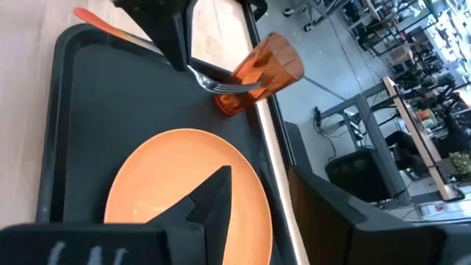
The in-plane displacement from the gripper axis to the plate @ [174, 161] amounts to 10.1 centimetres left and 9.9 centimetres down.
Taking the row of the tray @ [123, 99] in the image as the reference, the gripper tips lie below it.
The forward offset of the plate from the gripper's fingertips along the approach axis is 20.6 centimetres.
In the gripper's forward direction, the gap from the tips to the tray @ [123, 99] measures 23.2 centimetres.
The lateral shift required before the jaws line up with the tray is 17.1 centimetres left.
